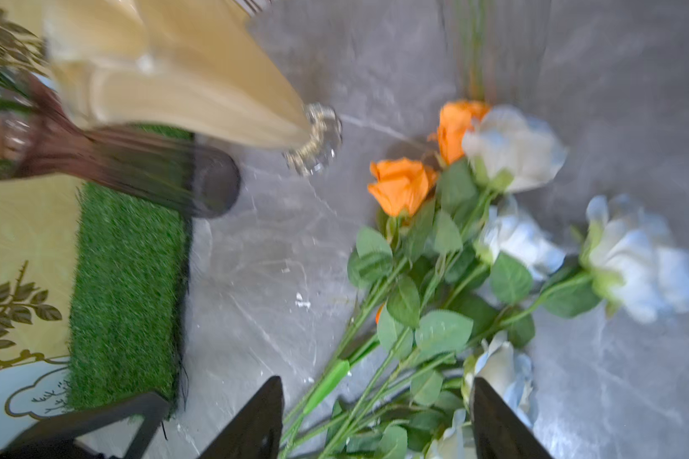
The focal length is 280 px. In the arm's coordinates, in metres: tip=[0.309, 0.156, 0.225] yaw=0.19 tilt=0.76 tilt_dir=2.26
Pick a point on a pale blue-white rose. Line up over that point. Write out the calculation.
Pale blue-white rose: at (645, 279)
Going straight down, the gripper lands at: (454, 326)
Gap right in the image ≈ 0.134 m
Gap up in the image ≈ 0.038 m
Image right, in the arm's axes = (cos(yaw), sin(yaw)) = (cos(0.19), sin(0.19)) = (0.982, 0.189)
Image up, in the arm's axes = (-sin(yaw), cos(yaw)) = (-0.189, 0.982)
Move = gap right × image right + gap up × image up = 0.134 × (0.982, 0.189) + 0.038 × (-0.189, 0.982) = (0.124, 0.063) m
New position = tip + move = (0.309, 0.156) + (0.124, 0.063) = (0.433, 0.219) m
Length of the move = √(0.124² + 0.063²) = 0.139 m
Already lined up (within 0.02 m)? 0.139 ≥ 0.02, so no
